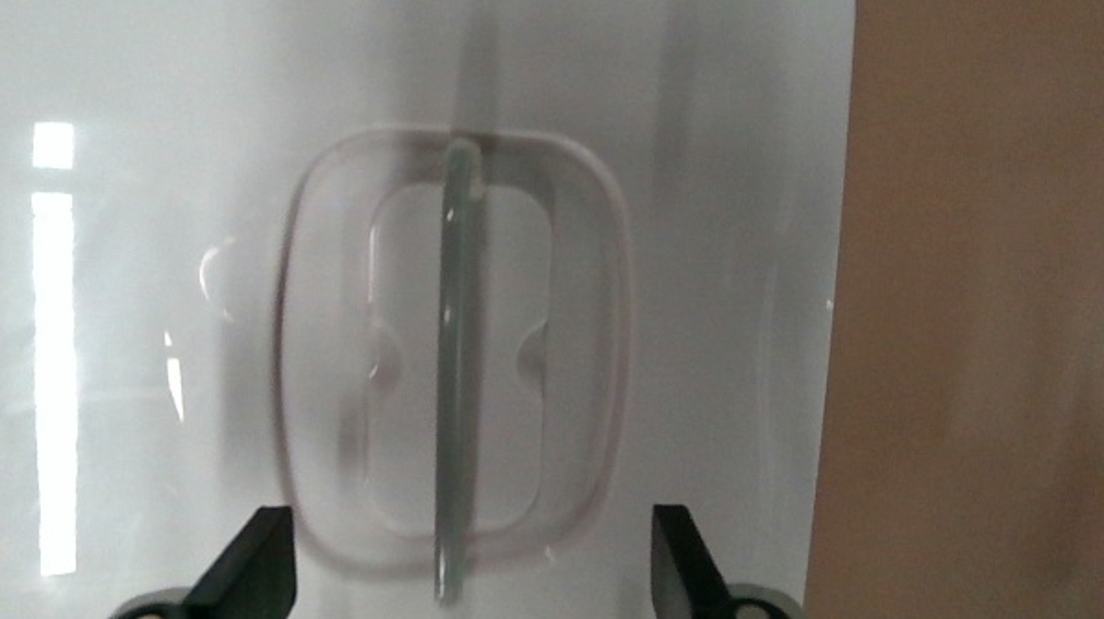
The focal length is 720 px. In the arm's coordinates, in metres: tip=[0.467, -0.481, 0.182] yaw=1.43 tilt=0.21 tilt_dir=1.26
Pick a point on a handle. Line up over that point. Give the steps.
Handle: at (453, 385)
Spot straight below the gripper: (441, 426)
Gap right in the picture ≈ 0.004 m
Gap up in the picture ≈ 0.014 m
Picture right, in the arm's axes = (cos(yaw), sin(yaw)) = (cos(1.43), sin(1.43)) = (0.140, 0.990)
Picture up, in the arm's axes = (-sin(yaw), cos(yaw)) = (-0.990, 0.140)
Move = gap right × picture right + gap up × picture up = 0.004 × (0.140, 0.990) + 0.014 × (-0.990, 0.140) = (-0.013, 0.006) m
Target = tip + move = (0.467, -0.481) + (-0.013, 0.006) = (0.454, -0.475) m
Distance to move = √((-0.013)² + 0.006²) = 0.014 m
Lined up to begin with (within 0.02 m)? 0.014 < 0.02, so yes
